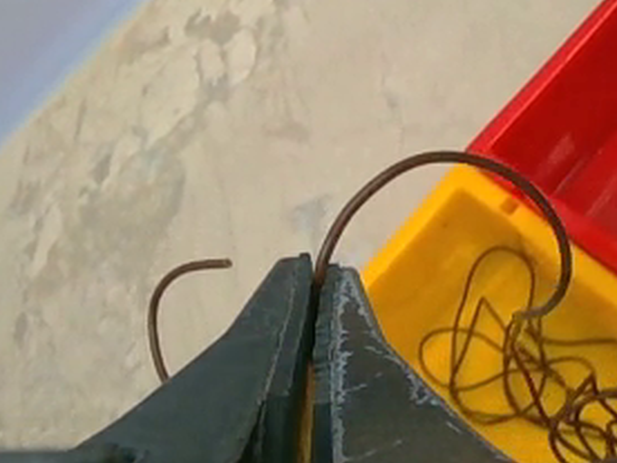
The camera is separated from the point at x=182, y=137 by 57.9 centimeters.
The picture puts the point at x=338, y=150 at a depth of 51.9 centimeters.
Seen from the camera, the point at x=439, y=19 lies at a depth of 52.2 centimeters.
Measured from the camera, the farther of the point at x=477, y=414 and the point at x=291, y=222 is the point at x=291, y=222.
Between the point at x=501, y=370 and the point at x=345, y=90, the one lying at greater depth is the point at x=345, y=90.
